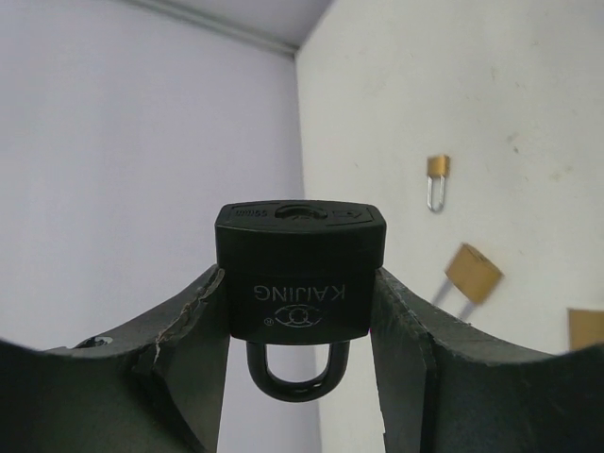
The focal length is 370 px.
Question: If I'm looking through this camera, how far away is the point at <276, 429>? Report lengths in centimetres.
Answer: The depth is 68.7 centimetres.

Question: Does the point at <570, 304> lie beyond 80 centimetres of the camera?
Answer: no

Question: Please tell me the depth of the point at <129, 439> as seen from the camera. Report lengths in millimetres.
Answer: Close to 64 millimetres.

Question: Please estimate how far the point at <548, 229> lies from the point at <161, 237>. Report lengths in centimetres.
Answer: Best guess: 60.0 centimetres.

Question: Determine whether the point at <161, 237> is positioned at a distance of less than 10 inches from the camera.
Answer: no

